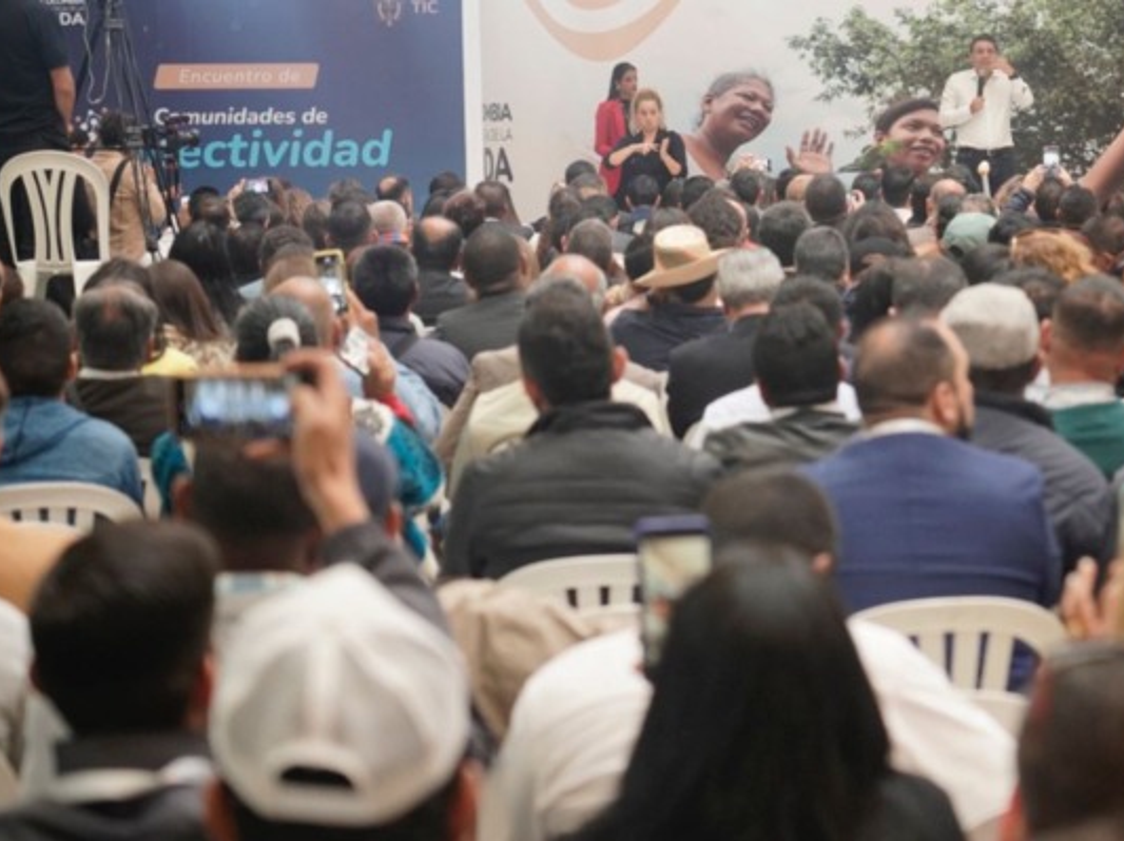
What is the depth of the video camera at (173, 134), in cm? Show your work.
Opposite edges: (139, 132), (200, 133)
Actual span ≈ 29.5 cm
Span in the image = sqrt((200 - 139)^2 + (133 - 132)^2) = 61 px
Focal length ≈ 2600 px
Distance = focal length * actual span / span in the image = 2600 * 29.5 / 61 = 1257.4 cm
